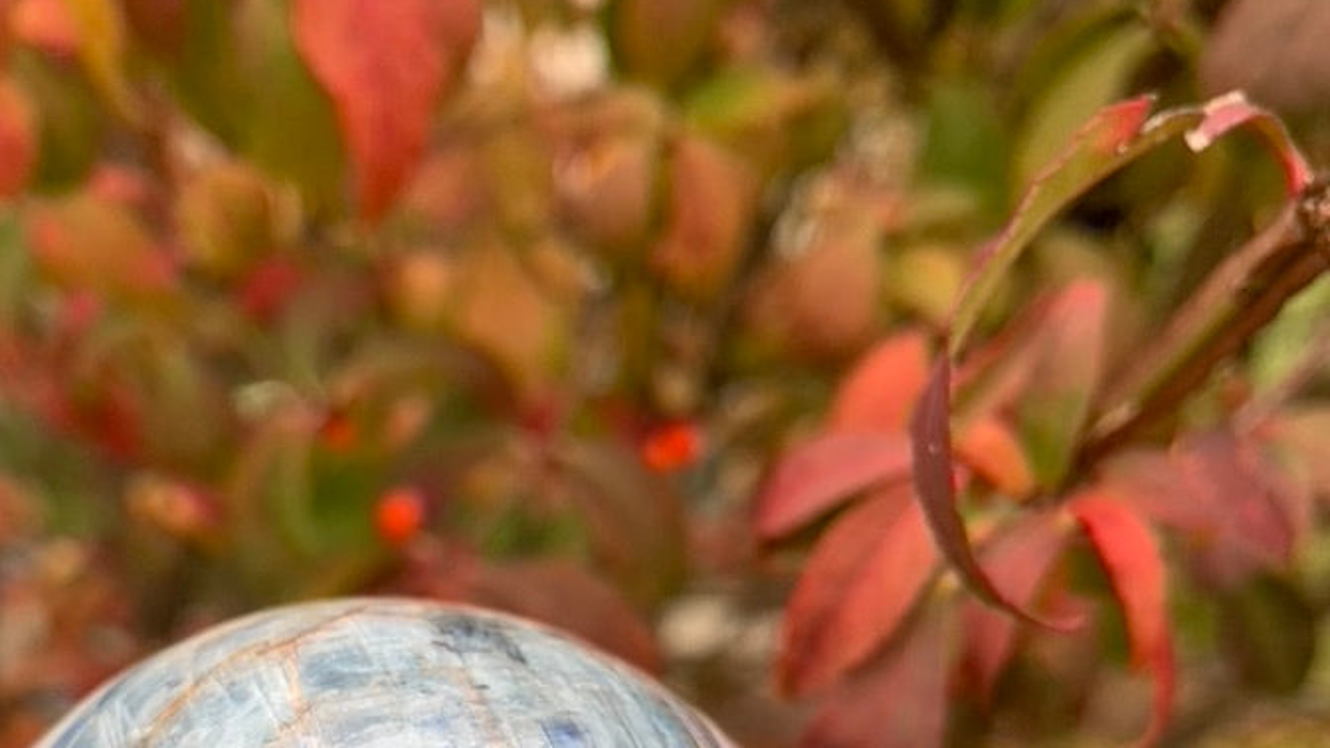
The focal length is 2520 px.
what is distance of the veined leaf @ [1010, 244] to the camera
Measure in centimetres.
about 17.9 centimetres
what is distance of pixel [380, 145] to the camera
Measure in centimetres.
about 21.8 centimetres
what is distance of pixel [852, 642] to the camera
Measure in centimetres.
about 21.3 centimetres
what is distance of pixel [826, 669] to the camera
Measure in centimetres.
about 21.6 centimetres
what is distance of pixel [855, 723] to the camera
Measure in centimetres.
about 21.8 centimetres
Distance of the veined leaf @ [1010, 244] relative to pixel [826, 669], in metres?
about 0.048 metres
